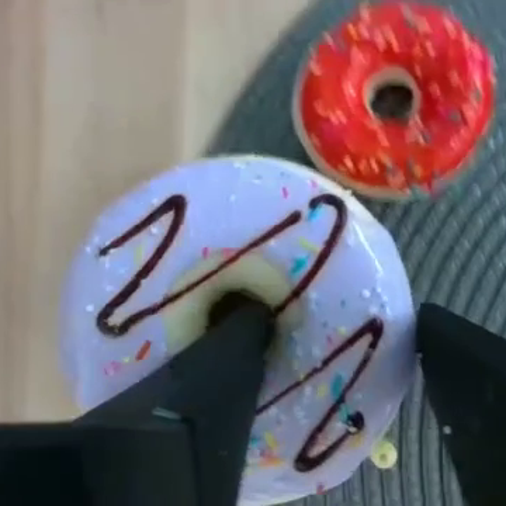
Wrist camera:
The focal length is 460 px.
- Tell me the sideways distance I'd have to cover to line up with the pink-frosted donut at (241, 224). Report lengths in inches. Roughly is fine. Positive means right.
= -1
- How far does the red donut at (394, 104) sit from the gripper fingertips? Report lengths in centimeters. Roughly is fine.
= 5
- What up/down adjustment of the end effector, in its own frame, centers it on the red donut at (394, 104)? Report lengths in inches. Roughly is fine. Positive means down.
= -2
